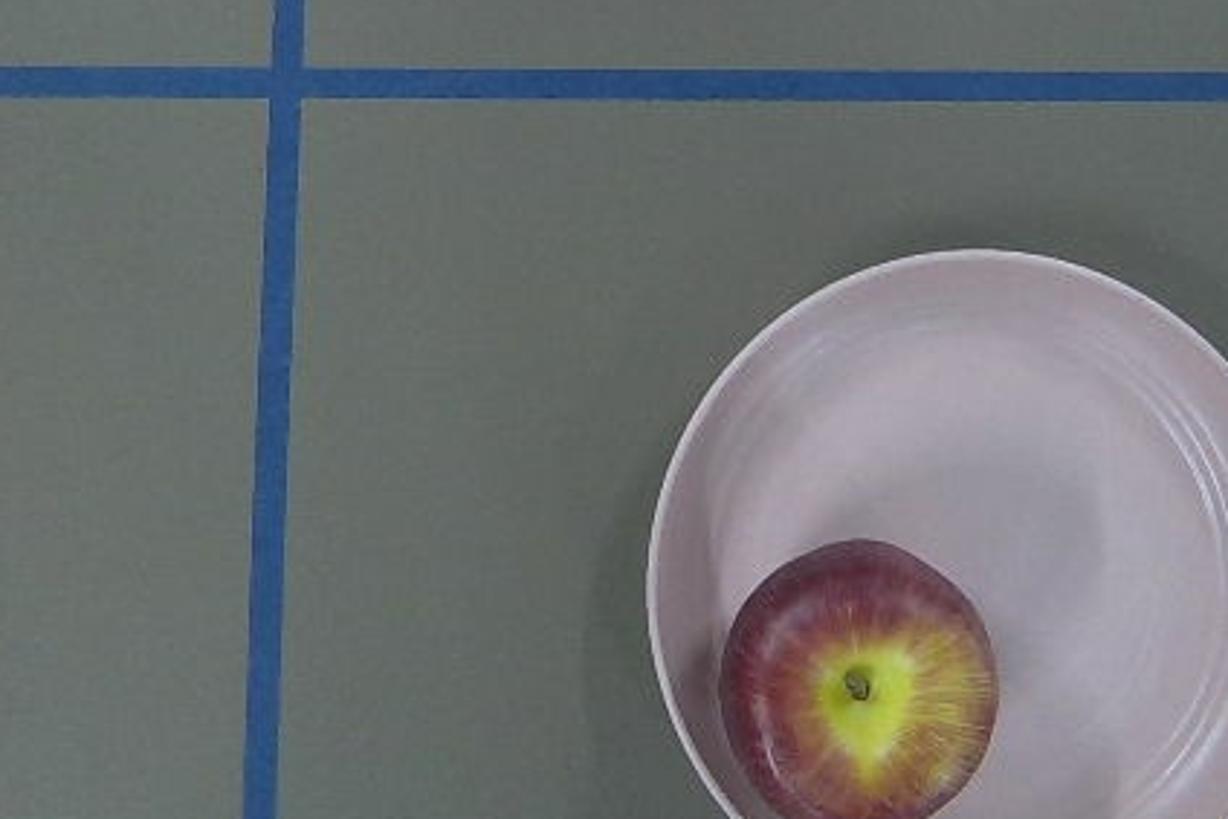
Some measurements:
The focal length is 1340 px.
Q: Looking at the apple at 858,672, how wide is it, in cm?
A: ~7.3 centimeters
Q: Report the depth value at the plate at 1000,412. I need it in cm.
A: ~42.6 centimeters
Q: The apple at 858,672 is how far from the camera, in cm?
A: ~35.3 centimeters
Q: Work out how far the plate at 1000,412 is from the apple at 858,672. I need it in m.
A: ~0.108 meters
